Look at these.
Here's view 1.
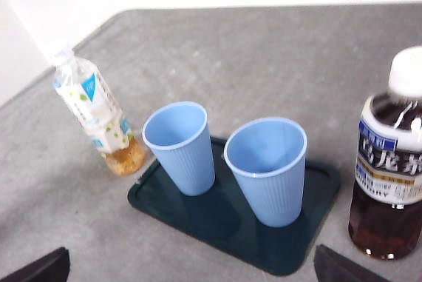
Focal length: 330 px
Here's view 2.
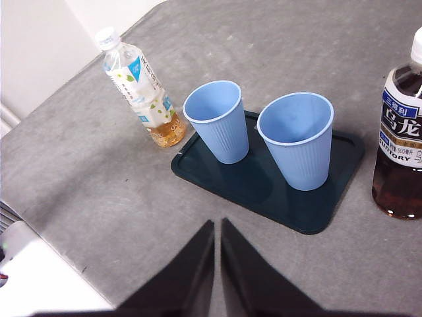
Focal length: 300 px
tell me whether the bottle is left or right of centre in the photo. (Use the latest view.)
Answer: left
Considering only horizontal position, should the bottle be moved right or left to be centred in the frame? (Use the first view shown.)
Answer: right
